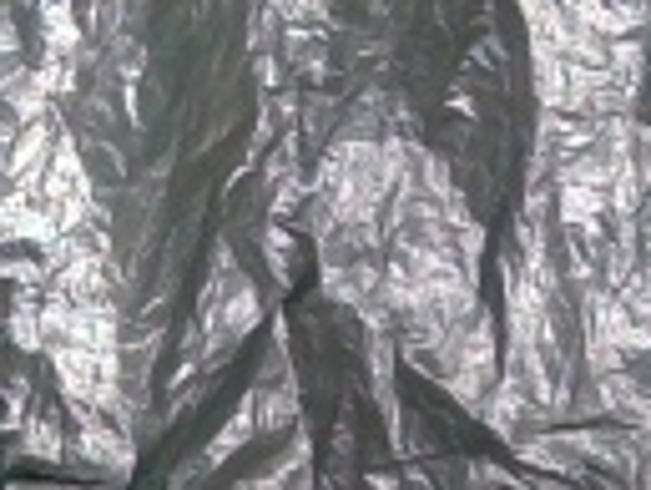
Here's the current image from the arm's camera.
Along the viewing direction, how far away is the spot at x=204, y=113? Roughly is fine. About 14 cm from the camera.
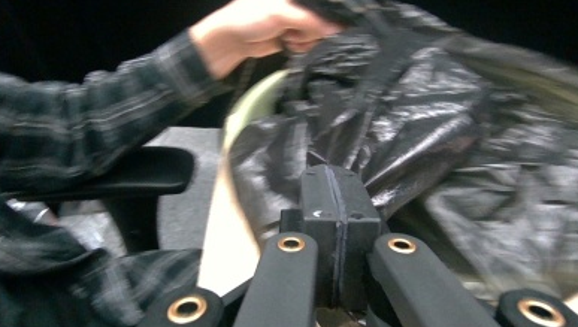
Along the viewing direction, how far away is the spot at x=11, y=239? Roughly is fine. About 32 cm from the camera.
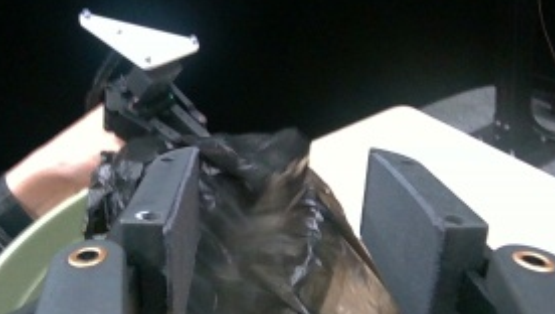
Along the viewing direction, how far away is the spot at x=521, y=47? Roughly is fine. About 150 cm from the camera.
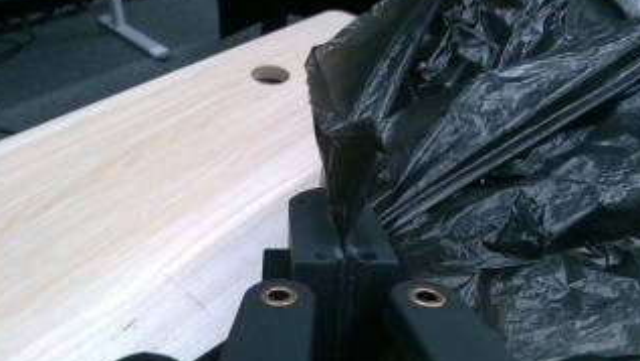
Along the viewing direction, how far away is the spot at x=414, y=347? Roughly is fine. About 6 cm from the camera.
